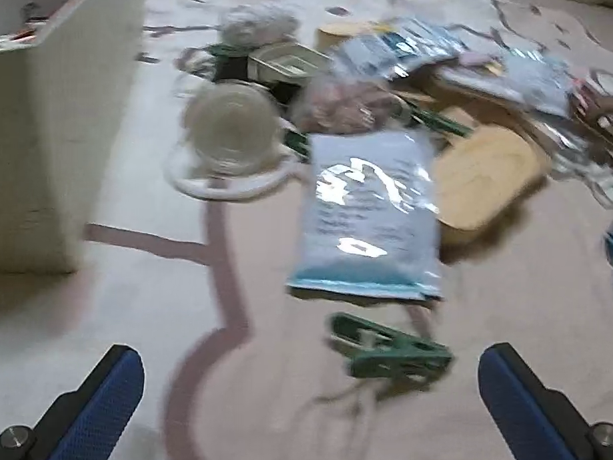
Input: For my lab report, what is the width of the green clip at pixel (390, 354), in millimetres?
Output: 20 mm.
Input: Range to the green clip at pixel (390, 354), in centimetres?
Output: 14.7 cm.
